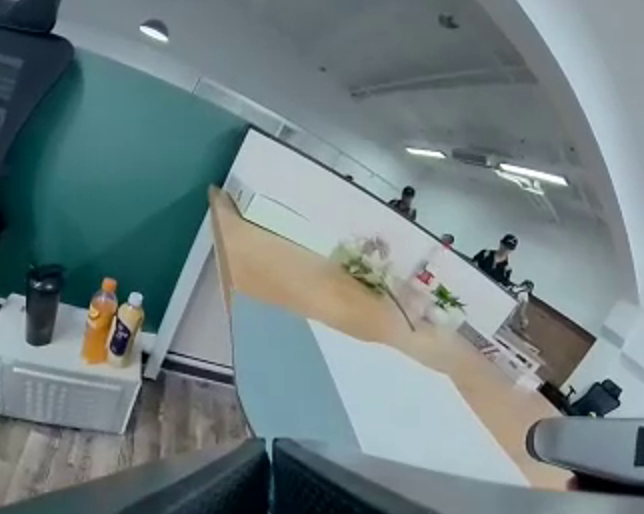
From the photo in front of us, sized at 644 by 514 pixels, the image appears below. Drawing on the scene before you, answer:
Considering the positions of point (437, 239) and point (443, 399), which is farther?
point (437, 239)

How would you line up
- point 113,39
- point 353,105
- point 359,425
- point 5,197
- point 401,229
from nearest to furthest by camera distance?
point 359,425
point 5,197
point 401,229
point 113,39
point 353,105

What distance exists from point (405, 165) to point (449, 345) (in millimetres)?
6545

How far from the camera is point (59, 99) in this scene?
2.066ft

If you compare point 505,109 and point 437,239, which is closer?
point 437,239

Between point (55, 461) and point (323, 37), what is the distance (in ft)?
18.799

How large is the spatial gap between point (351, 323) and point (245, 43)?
5.821 m

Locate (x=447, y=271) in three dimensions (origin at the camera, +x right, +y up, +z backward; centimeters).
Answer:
(56.1, -5.5, -134.6)

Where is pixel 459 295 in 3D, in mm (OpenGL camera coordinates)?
(669, -173, -1442)

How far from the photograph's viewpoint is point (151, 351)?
950mm

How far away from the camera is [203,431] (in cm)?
88.2

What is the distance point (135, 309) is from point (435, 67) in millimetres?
4885

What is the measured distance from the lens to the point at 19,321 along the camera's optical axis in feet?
1.745

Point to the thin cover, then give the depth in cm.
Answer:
[279, 381], 18.2 cm

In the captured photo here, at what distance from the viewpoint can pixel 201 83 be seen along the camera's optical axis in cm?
457.0

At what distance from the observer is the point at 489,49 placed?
3.102 metres

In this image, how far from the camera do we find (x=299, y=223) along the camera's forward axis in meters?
0.669

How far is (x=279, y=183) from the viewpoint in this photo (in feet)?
3.073
